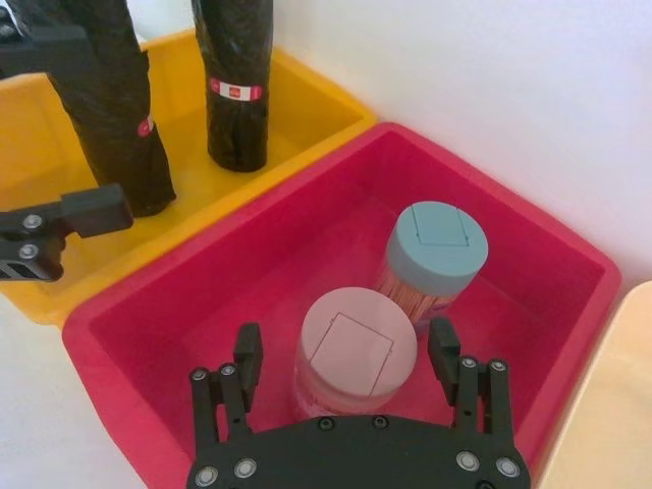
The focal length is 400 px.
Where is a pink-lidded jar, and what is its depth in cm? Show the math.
Location: (354, 347)
Opposite edges: (300, 349), (417, 349)
Size in pixels = 417 - 300 = 117 px
Real size ≈ 4.8 cm
Distance from the camera = focal length * real size / size in pixels = 400 * 4.8 / 117 = 16.4 cm
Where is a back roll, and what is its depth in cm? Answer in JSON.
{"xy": [235, 91], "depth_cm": 26.4}
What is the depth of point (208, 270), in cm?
21.1
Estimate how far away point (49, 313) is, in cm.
16.8
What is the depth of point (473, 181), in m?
0.258
